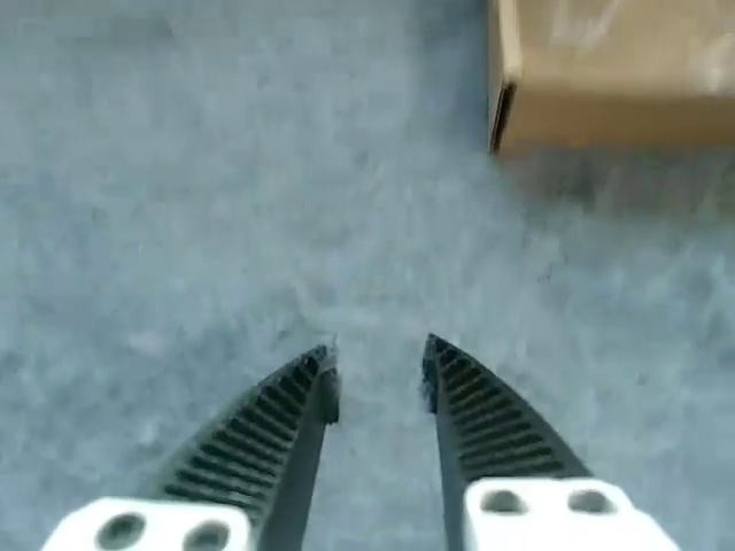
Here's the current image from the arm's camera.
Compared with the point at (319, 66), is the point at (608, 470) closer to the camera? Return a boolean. true
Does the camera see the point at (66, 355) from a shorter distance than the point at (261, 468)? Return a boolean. false
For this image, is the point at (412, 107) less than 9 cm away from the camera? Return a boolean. false
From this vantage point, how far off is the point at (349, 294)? 17.6 cm
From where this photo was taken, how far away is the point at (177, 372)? 17.1 cm
